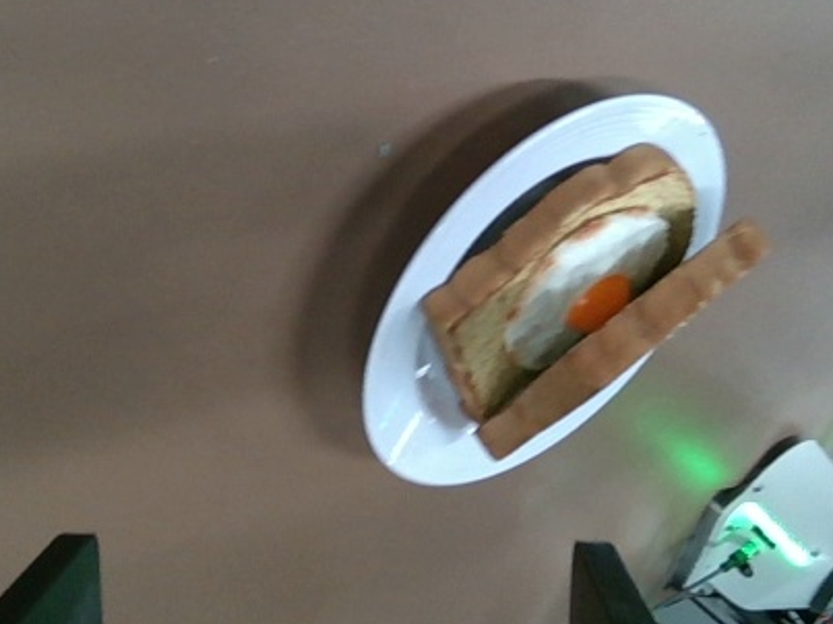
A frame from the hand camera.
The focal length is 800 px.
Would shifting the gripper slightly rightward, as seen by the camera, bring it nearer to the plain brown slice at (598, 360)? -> yes
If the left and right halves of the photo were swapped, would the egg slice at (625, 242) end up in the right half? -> no
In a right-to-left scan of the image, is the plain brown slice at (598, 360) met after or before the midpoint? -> before
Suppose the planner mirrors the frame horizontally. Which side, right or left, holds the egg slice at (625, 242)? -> left
